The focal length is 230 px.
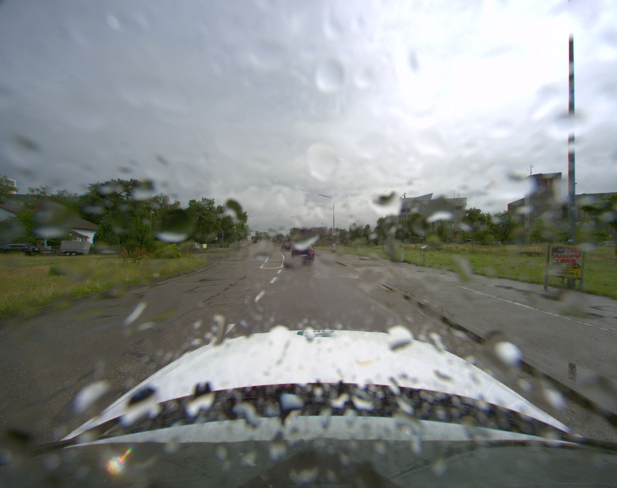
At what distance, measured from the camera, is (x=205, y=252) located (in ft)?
128

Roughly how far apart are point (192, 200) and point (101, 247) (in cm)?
1523

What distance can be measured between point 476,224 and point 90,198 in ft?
273

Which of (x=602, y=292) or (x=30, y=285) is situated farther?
(x=30, y=285)

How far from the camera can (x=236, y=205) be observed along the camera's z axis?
77.6 meters

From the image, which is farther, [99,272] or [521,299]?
[99,272]

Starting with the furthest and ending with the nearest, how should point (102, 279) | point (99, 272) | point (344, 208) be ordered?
point (344, 208) > point (99, 272) > point (102, 279)

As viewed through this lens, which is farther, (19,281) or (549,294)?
(19,281)

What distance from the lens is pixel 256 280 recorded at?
9.74 m

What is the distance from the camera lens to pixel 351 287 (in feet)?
24.9

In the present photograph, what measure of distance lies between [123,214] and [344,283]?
242ft

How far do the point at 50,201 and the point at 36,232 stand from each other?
55.9m

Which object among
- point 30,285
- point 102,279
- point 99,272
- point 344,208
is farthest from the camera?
point 344,208

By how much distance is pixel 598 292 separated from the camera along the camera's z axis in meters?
5.78

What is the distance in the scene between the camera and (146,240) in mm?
21419

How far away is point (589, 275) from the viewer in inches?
331

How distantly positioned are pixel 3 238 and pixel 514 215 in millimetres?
80890

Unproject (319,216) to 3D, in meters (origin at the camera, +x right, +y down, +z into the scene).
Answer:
(1.03, -3.95, 35.92)

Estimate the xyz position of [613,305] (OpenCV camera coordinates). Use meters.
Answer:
(6.17, 1.27, 4.74)

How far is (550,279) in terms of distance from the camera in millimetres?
7542

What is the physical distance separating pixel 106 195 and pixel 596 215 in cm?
9446

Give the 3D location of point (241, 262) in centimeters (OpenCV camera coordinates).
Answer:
(-568, 159, 1829)

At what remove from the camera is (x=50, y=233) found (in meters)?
38.5
